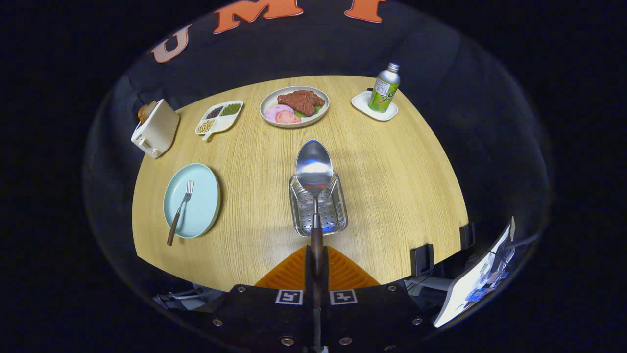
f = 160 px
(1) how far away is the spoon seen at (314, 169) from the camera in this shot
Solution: around 16.9 cm
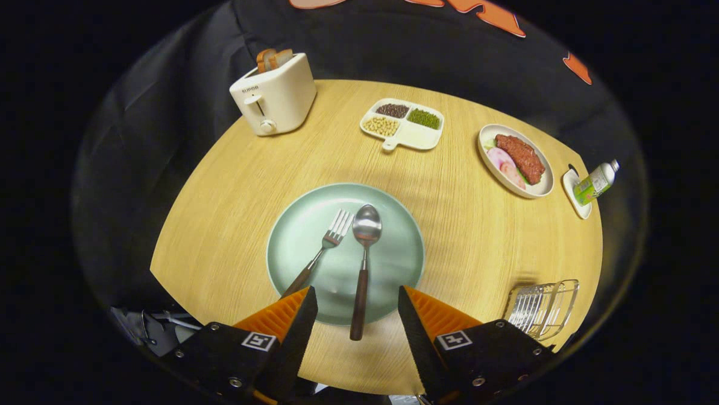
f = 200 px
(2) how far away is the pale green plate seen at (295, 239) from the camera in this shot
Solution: around 27.3 cm
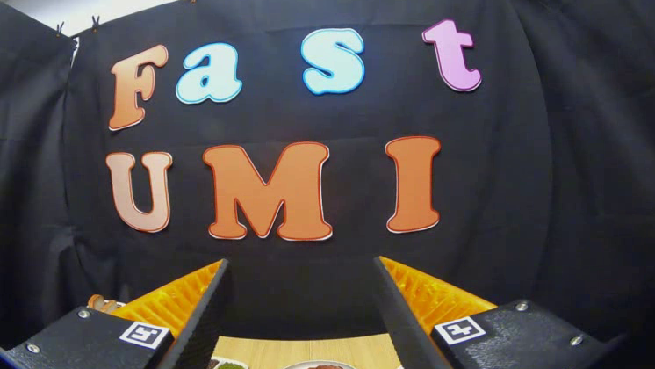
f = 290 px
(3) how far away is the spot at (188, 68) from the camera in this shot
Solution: around 81.0 cm
